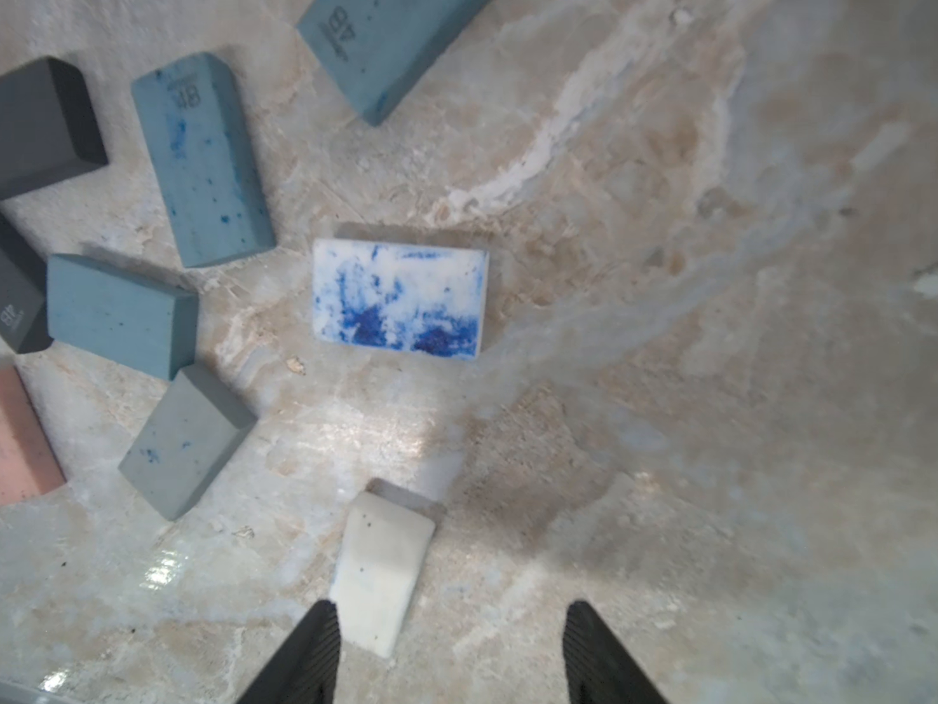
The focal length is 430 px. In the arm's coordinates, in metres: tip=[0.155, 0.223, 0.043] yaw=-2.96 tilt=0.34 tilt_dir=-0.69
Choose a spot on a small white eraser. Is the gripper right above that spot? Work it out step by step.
Small white eraser: at (387, 536)
Going straight down, the gripper lands at: (483, 540)
Gap right in the image ≈ -0.026 m
Gap up in the image ≈ 0.004 m
Image right, in the arm's axes = (cos(yaw), sin(yaw)) = (cos(-2.96), sin(-2.96)) = (-0.984, -0.181)
Image up, in the arm's axes = (-sin(yaw), cos(yaw)) = (0.181, -0.984)
Move = gap right · image right + gap up · image up = -0.026 · (-0.984, -0.181) + 0.004 · (0.181, -0.984) = (0.026, 0.001) m
Target = tip + move = (0.155, 0.223) + (0.026, 0.001) = (0.181, 0.224) m
Length of the move = √(0.026² + 0.001²) = 0.026 m
Lined up (within 0.02 m)? 0.026 ≥ 0.02, so no
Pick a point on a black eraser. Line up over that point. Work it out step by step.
Black eraser: at (22, 133)
Going straight down, the gripper lands at: (483, 540)
Gap right in the image ≈ -0.128 m
Gap up in the image ≈ 0.108 m
Image right, in the arm's axes = (cos(yaw), sin(yaw)) = (cos(-2.96), sin(-2.96)) = (-0.984, -0.181)
Image up, in the arm's axes = (-sin(yaw), cos(yaw)) = (0.181, -0.984)
Move = gap right · image right + gap up · image up = -0.128 · (-0.984, -0.181) + 0.108 · (0.181, -0.984) = (0.146, -0.083) m
Target = tip + move = (0.155, 0.223) + (0.146, -0.083) = (0.301, 0.140) m
Length of the move = √(0.146² + (-0.083)²) = 0.168 m
Lined up already (within 0.02 m)? 0.168 ≥ 0.02, so no
